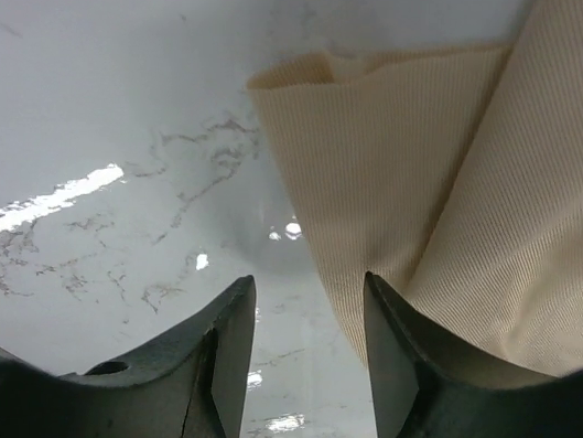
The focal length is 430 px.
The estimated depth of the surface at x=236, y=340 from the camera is 11.2 centimeters.
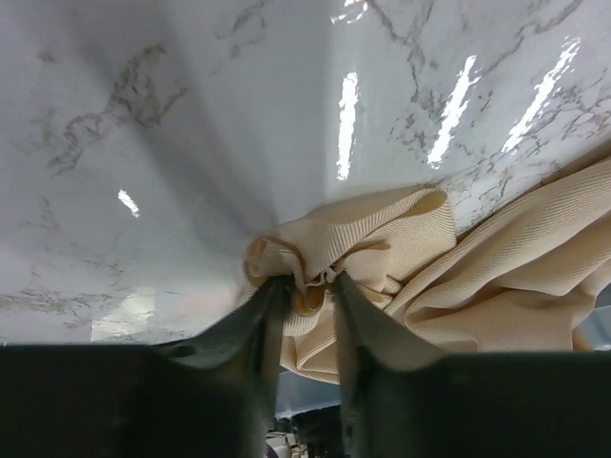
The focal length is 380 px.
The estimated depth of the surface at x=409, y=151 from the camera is 9.8 centimeters.
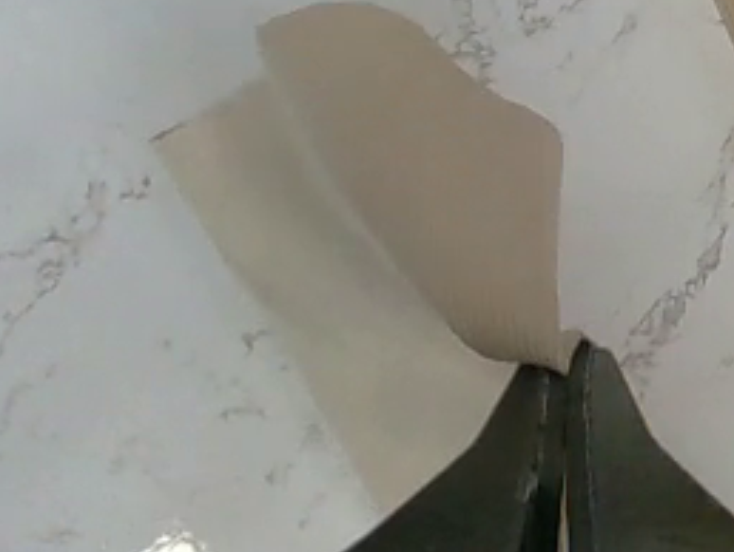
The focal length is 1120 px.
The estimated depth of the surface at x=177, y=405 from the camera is 43.7 centimeters.
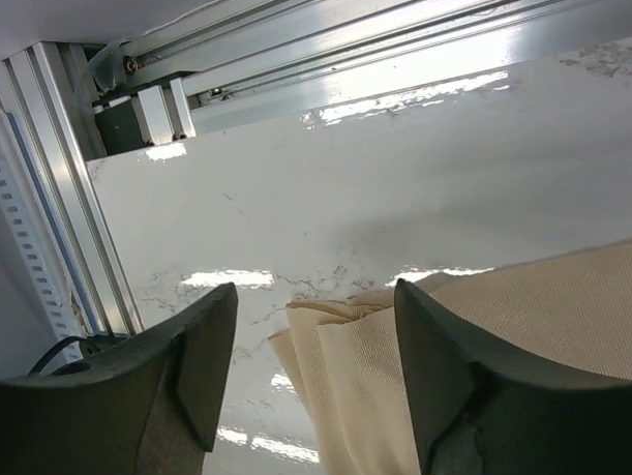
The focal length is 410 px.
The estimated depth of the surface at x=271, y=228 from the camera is 22.2 centimeters.
